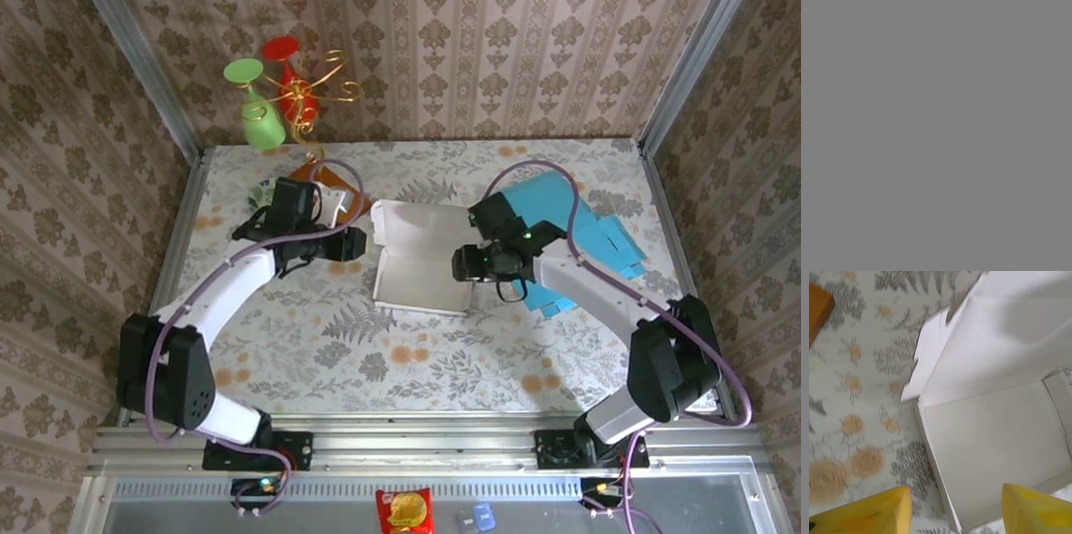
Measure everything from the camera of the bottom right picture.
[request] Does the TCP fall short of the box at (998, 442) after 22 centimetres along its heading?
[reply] no
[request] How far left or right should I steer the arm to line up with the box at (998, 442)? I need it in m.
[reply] 0.053 to the right
